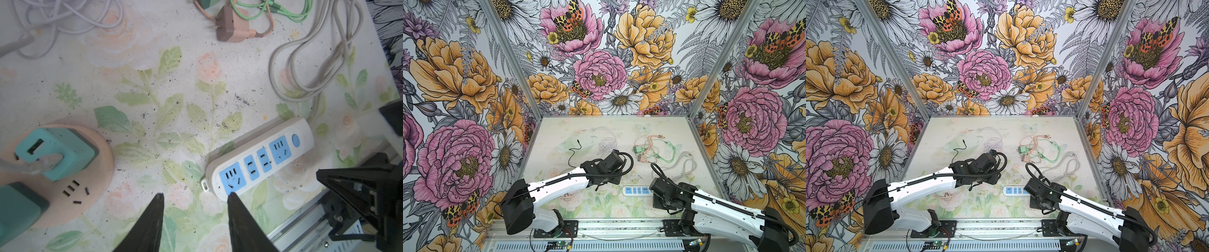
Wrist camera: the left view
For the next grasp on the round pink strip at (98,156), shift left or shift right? left
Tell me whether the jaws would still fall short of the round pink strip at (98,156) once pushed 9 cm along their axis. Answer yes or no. no
